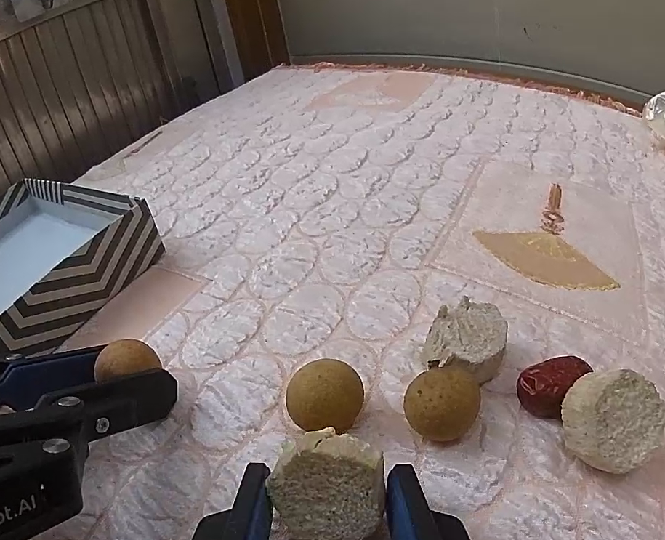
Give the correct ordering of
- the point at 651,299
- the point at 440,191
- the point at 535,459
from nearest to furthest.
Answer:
1. the point at 535,459
2. the point at 651,299
3. the point at 440,191

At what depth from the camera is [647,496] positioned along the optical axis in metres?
0.102

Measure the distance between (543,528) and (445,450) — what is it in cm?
4.0

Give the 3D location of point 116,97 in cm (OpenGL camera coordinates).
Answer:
(-29.8, 26.0, -55.6)

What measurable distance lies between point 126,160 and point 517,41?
1.738 feet

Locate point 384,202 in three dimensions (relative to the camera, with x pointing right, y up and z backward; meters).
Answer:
(0.029, 0.039, -0.253)

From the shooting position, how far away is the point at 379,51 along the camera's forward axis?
0.674 m

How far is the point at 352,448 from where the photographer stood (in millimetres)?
105

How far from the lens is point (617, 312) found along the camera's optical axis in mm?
167

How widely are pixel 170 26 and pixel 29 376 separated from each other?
63.6 cm

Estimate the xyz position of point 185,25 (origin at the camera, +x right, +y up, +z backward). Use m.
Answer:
(-0.222, 0.401, -0.613)

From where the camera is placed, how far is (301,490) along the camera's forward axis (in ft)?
0.330

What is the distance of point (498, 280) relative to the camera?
0.190m

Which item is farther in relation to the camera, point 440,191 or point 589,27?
point 589,27

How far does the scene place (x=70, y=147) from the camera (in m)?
0.514

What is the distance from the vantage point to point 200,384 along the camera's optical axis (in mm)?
163

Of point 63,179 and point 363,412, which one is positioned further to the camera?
point 63,179

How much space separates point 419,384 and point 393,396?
0.068 feet

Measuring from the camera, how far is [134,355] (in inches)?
6.02

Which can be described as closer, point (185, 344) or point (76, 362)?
point (76, 362)

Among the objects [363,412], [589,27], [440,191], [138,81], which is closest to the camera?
[363,412]

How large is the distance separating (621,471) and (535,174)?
211 millimetres

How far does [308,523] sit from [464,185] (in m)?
0.217
